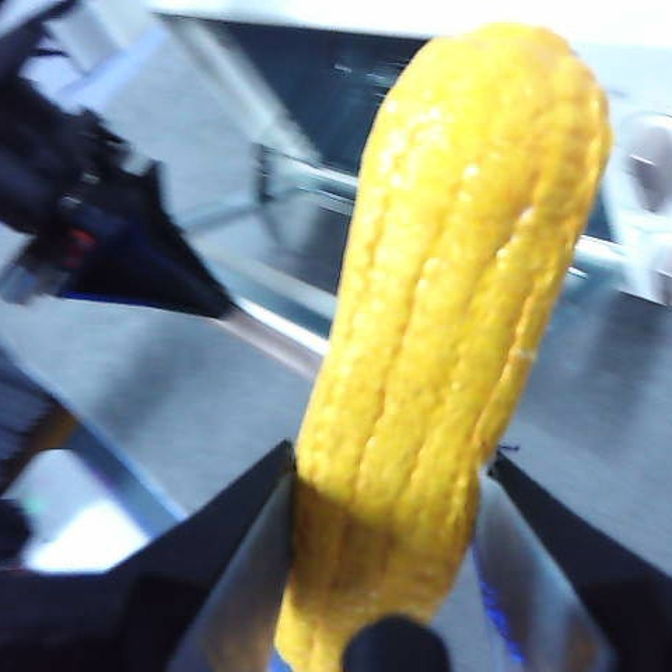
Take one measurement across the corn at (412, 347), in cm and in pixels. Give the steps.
Real span ~ 3.3 cm
Edges: (335, 321), (523, 386)
Span in pixels = sqrt((523 - 335)**2 + (386 - 321)**2) = 199 px
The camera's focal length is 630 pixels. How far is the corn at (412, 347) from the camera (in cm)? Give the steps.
Depth = focal length * real span / span in pixels = 630 * 3.3 / 199 = 10.4 cm
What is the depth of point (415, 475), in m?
0.107
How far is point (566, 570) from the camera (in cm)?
8.2
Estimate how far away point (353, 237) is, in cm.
10.5
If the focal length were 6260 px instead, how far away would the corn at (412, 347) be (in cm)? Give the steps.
Depth = focal length * real span / span in pixels = 6260 * 3.3 / 199 = 103.8 cm
